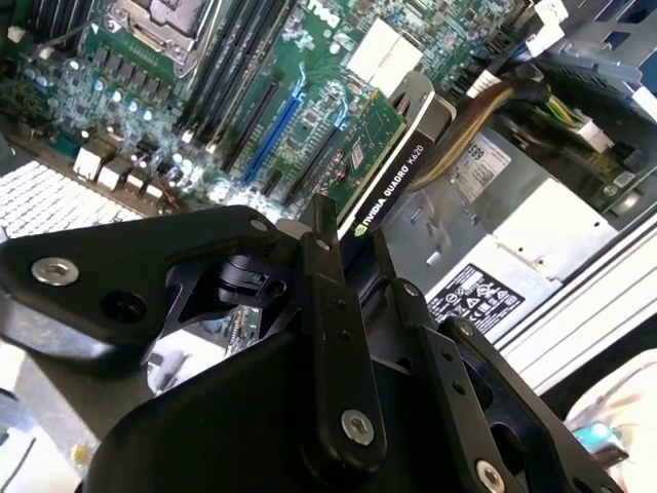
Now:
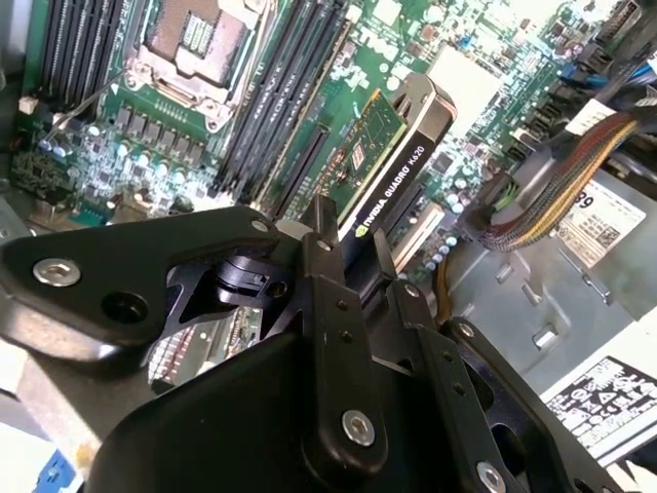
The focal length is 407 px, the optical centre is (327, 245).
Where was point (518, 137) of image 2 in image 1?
hidden
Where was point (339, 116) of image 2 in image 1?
[289, 73]
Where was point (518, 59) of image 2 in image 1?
[439, 37]
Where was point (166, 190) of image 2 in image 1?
[136, 126]
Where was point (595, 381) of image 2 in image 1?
[463, 287]
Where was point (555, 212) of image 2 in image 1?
[450, 158]
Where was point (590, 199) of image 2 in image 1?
[482, 153]
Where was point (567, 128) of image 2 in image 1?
[467, 93]
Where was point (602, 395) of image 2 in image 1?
[469, 300]
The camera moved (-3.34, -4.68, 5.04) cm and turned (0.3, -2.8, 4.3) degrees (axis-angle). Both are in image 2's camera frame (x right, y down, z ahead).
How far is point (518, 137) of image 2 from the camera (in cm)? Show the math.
In image 1: hidden, so can't triangulate
Depth ≈ 27.6 cm
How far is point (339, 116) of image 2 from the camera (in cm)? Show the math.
In image 1: (289, 73)
Lens distortion: small
With the camera's turn undone = (289, 73) rotated by (-0.3, 2.8, -4.3) degrees = (296, 79)
Shift in x = 296 - 339 = -43 px
Pixels from centre = 296 - 327 = -31 px
Depth = (focal length × move right - pixels from centre × move ahead) / shift = (407 × (-3.34) - (-31) × 5.04) / (-43) = (-1359.38 - (-156.24)) / (-43) = -1203.14 / (-43) = 28.0 cm
